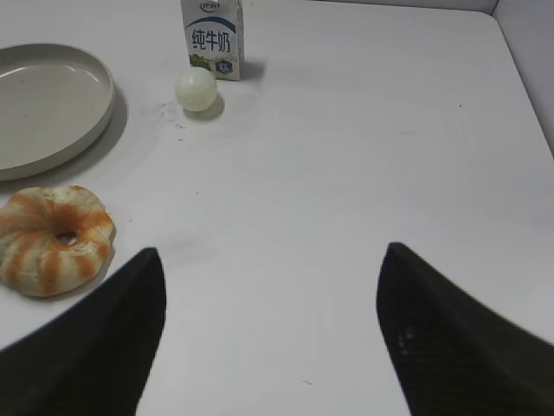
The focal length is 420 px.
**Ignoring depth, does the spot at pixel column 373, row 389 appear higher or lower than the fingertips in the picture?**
lower

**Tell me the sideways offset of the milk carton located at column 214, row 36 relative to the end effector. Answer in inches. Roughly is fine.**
2 left

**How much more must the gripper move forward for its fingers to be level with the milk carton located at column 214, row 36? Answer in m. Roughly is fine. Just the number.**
0.39

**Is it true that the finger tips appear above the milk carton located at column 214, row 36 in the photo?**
no

